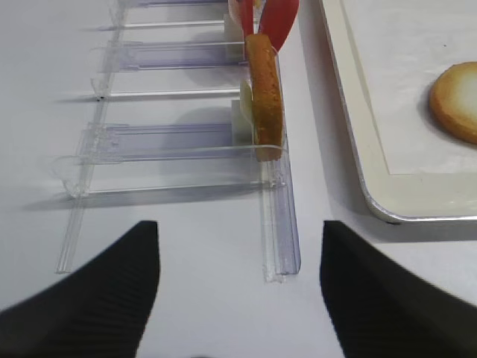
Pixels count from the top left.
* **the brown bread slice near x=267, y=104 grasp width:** 2 centimetres.
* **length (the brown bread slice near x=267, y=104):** 9 centimetres.
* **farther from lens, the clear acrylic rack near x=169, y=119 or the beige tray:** The clear acrylic rack.
